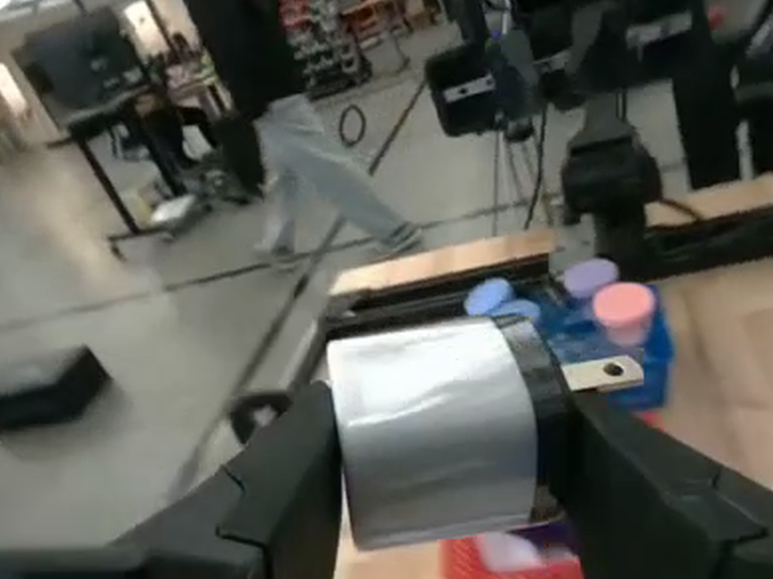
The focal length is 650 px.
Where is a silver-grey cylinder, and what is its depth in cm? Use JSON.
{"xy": [430, 430], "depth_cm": 8.8}
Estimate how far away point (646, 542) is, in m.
0.072
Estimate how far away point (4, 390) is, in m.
2.748
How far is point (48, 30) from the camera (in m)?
3.526
